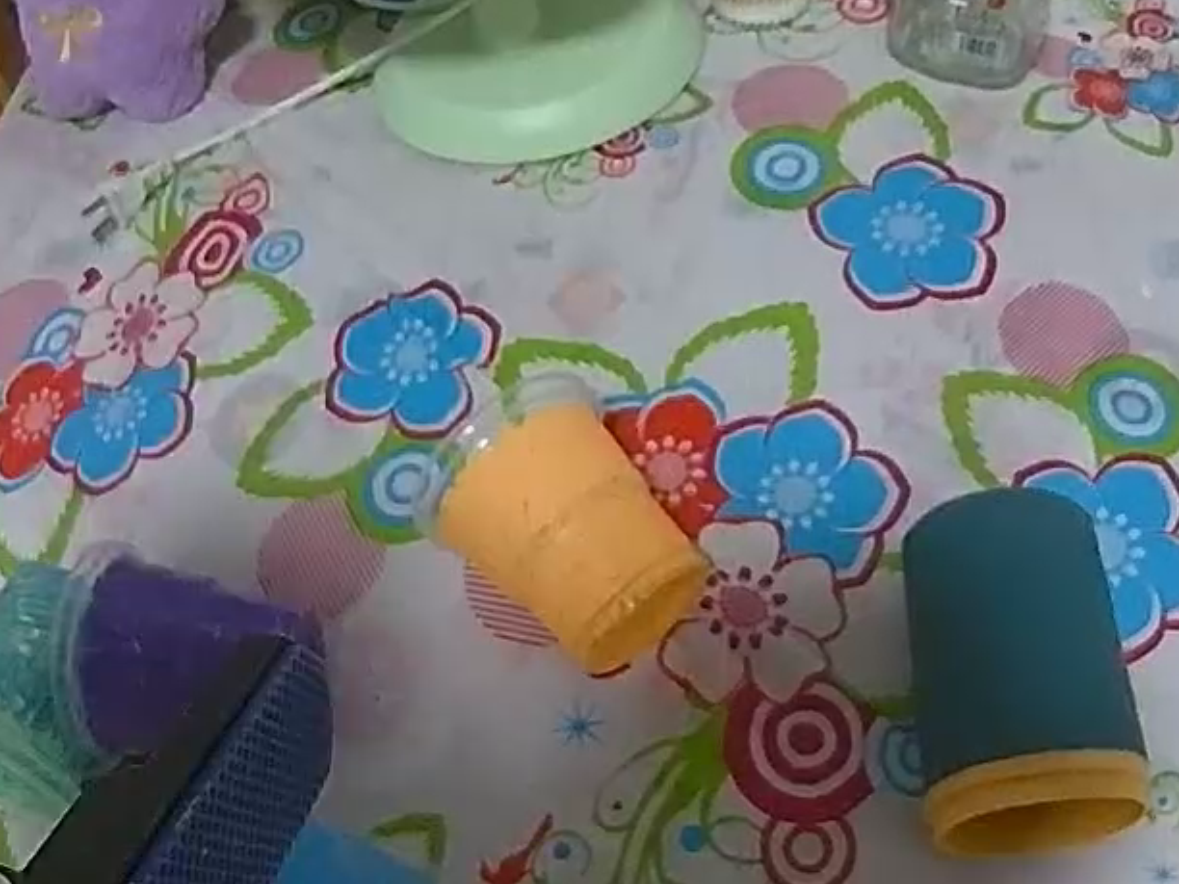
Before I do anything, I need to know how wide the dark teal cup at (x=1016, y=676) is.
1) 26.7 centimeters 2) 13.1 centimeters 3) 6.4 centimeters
3)
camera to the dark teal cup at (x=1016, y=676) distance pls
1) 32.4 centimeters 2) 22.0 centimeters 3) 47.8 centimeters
1)
